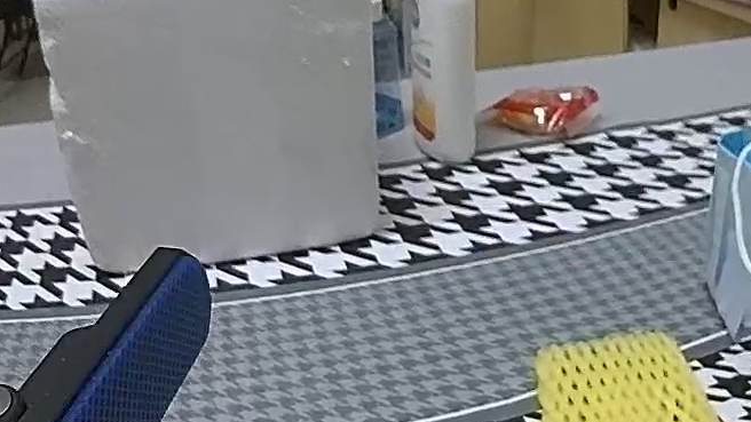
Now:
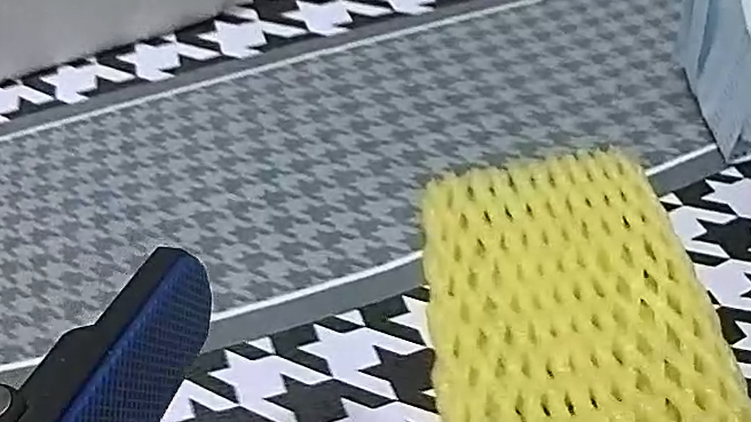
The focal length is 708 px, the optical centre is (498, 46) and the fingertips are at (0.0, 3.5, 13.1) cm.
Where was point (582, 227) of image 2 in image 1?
[637, 374]
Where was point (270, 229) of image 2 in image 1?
[431, 377]
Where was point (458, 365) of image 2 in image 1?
out of view
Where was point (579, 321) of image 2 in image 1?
out of view
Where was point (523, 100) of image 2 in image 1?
[597, 303]
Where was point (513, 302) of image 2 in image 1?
[595, 414]
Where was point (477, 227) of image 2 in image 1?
[572, 374]
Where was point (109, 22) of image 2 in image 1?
[290, 232]
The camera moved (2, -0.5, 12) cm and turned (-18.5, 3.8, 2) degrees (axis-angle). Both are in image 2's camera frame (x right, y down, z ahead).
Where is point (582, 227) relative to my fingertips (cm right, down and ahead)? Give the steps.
Match in image 1: (637, 374)
Lens distortion: too large to triangulate
Estimated depth ≈ 17.8 cm
Right of the camera ≈ 2.2 cm
Down from the camera ≈ 4.7 cm
Offset = (right, down, depth) − fingertips = (2.2, 4.7, 17.8) − (0.0, 3.5, 13.1) = (2.2, 1.2, 4.7) cm
Between the fingers? no
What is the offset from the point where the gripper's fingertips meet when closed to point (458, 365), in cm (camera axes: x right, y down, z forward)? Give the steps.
Match in image 1: out of view, so can't triangulate
Estimated depth ≈ 14.5 cm
Right of the camera ≈ -0.9 cm
Down from the camera ≈ 7.1 cm
Offset = (right, down, depth) − fingertips = (-0.9, 7.1, 14.5) − (0.0, 3.5, 13.1) = (-0.9, 3.6, 1.4) cm
Between the fingers? no
